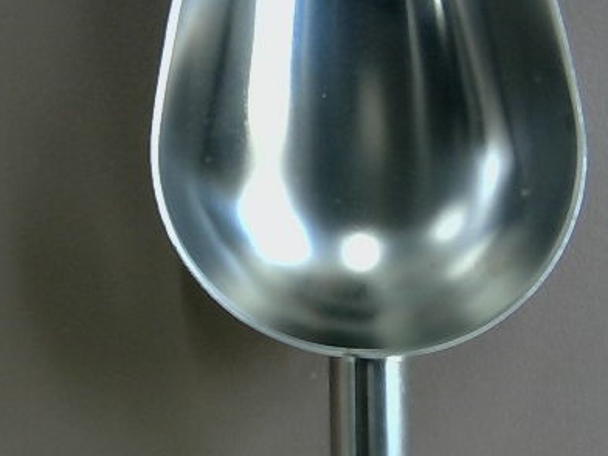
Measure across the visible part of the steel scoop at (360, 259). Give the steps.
True size ≈ 7.9 cm
Endpoints: (183, 259), (556, 259)
Size in pixels = 556 - 183 = 373 px
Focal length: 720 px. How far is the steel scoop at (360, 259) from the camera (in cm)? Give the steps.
Distance from the camera = focal length * true size / size in pixels = 720 * 7.9 / 373 = 15.2 cm
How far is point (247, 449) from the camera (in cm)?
20.5
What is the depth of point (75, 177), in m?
0.20
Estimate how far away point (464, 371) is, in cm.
20.2
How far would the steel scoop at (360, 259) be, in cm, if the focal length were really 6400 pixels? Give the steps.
Distance from the camera = focal length * true size / size in pixels = 6400 * 7.9 / 373 = 135.5 cm
